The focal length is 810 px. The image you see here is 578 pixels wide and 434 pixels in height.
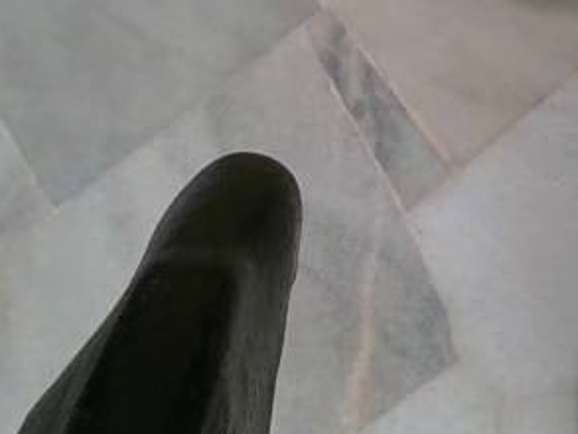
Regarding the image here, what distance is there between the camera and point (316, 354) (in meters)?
0.687

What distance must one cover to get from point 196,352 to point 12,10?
83.4 centimetres

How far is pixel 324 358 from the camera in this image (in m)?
0.685

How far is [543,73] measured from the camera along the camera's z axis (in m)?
0.654

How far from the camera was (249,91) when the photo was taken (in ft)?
2.412

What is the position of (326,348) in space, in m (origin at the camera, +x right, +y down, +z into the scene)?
(0.032, 0.109, 0.685)

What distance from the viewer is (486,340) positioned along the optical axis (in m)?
0.644

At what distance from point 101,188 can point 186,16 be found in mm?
178

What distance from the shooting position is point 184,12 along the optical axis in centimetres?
76.5

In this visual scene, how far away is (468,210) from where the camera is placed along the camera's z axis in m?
0.660

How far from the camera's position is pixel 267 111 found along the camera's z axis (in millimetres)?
728

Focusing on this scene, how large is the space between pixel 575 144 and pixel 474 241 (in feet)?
0.384

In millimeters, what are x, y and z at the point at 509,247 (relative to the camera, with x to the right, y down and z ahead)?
(182, 25, 646)

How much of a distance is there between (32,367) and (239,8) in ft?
1.241

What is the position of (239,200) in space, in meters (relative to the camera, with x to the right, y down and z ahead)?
(-0.005, -0.002, 0.092)

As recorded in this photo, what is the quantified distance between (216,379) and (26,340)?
2.479 feet

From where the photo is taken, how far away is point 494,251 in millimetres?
650

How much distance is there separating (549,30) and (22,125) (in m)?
0.503
